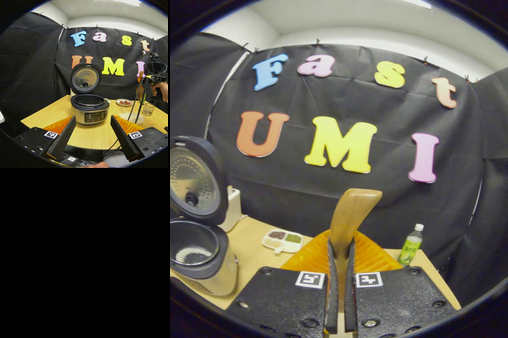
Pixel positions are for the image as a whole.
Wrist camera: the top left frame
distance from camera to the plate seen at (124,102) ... 717mm
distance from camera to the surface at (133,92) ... 950mm
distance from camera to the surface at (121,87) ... 996mm
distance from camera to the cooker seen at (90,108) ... 356mm
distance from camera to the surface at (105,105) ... 394mm
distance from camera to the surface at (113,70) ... 1009mm
